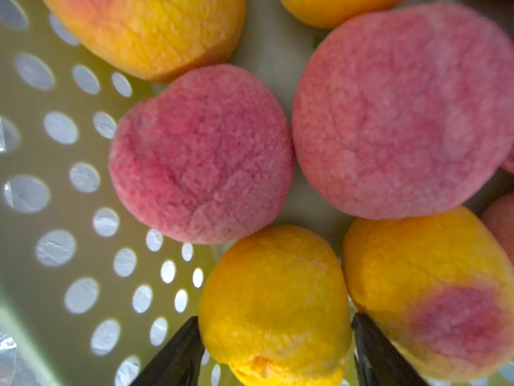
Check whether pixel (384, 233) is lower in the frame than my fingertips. No.
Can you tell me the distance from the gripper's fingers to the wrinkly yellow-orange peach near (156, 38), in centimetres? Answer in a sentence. From the end effector fingertips to the wrinkly yellow-orange peach near (156, 38) it is 10.3 centimetres.
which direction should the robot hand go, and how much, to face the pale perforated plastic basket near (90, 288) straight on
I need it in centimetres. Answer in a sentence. The planar move that aligns the end effector with the pale perforated plastic basket near (90, 288) is 5.5 centimetres left and 3.7 centimetres up.
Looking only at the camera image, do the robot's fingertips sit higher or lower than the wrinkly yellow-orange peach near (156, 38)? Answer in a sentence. In the camera image, the robot's fingertips appear lower than the wrinkly yellow-orange peach near (156, 38).
